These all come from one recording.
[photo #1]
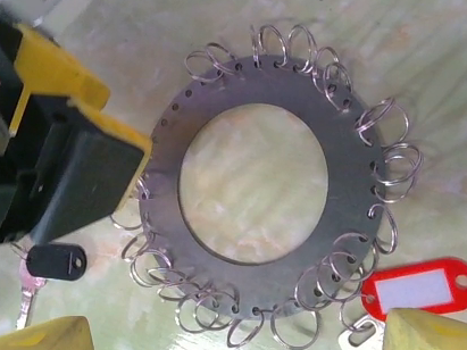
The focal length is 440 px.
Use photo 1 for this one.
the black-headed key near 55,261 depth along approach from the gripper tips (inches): 6.4
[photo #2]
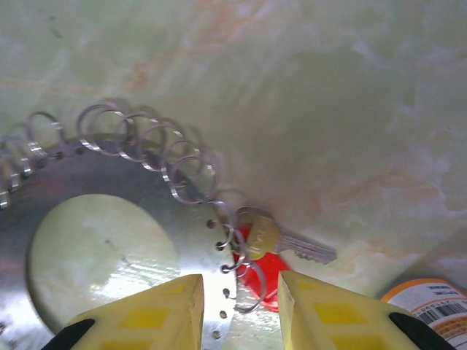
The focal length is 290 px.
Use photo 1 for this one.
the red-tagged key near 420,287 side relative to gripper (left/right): right
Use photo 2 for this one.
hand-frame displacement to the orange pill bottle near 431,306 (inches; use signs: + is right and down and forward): 2.9, 0.8, 0.4
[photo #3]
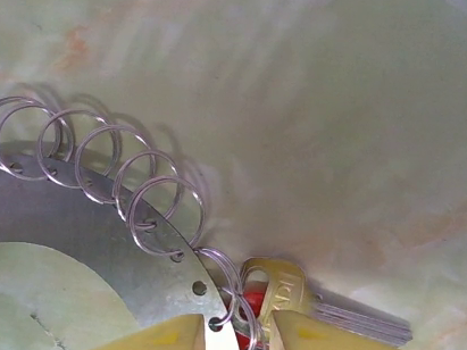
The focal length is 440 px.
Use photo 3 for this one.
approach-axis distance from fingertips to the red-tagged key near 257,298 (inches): 1.3
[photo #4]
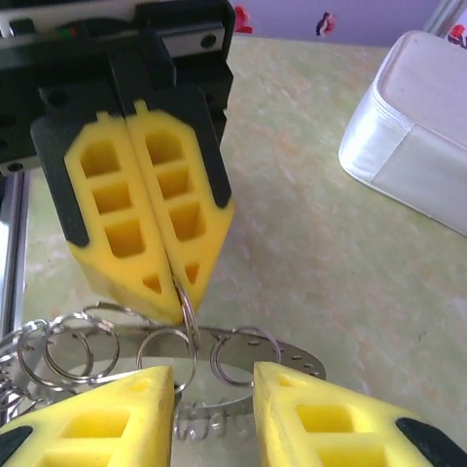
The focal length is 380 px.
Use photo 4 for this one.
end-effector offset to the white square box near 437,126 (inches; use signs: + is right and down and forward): 9.0, -0.5, 12.5
